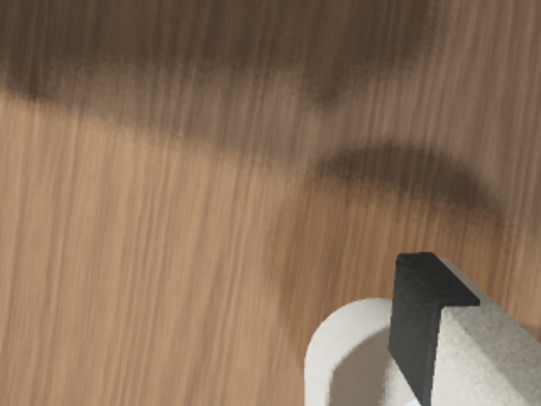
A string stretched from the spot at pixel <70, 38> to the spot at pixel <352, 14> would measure 4.7 inches.
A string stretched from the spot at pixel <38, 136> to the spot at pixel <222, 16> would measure 3.7 inches.
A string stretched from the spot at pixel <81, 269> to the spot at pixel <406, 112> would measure 6.0 inches.
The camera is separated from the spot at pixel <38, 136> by 8.7 inches.
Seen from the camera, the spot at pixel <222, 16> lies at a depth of 8.8 inches.
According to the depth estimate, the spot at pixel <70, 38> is 8.6 inches from the camera.
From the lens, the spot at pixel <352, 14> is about 8.9 inches away.
